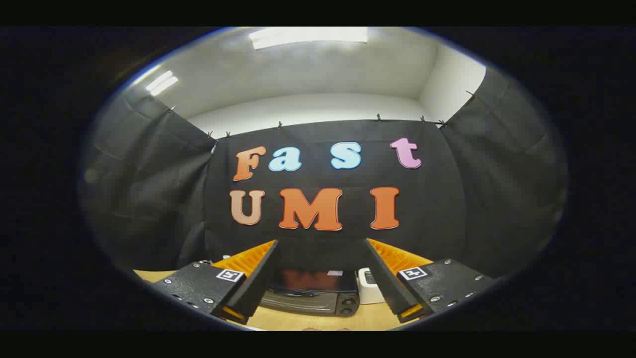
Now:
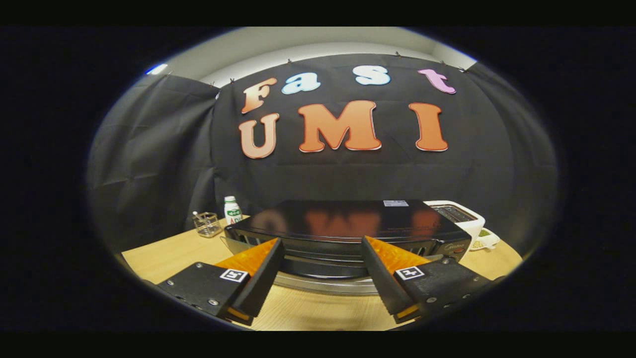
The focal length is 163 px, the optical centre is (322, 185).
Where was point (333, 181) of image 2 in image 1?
[303, 251]
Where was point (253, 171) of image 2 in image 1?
[240, 232]
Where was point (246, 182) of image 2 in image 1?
[233, 240]
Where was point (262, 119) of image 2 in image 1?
[250, 193]
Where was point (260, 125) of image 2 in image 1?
[248, 197]
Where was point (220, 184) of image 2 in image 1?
[209, 236]
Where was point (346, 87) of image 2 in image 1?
[321, 171]
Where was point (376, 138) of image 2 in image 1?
[338, 222]
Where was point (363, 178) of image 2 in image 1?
[327, 250]
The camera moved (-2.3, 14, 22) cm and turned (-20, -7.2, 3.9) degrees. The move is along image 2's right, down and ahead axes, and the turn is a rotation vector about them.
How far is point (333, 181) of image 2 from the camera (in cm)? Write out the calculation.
In image 1: (303, 251)
Lens distortion: too large to triangulate
Depth by eye ≈ 78.0 cm
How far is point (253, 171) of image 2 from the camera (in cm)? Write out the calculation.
In image 1: (240, 232)
Lens distortion: too large to triangulate
Depth by eye ≈ 89.8 cm
